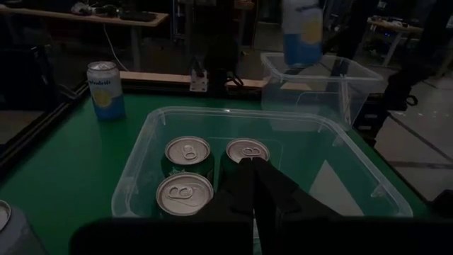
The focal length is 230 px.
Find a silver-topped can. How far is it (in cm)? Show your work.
Location: (187, 156)
Edges: (164, 154), (214, 161)
Apparent span = √((214 - 164)² + (161 - 154)²) = 50 px
Real span ≈ 5.8 cm
Distance from the camera = focal length · real span / apparent span = 230 · 5.8 / 50 = 26.7 cm
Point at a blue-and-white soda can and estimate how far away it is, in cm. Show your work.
Location: (302, 13)
Edges: (284, 33), (321, 33)
Apparent span = 321 - 284 = 37 px
Real span ≈ 6.4 cm
Distance from the camera = focal length · real span / apparent span = 230 · 6.4 / 37 = 39.8 cm
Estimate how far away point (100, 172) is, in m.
0.398
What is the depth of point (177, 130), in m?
0.312
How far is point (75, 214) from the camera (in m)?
0.325
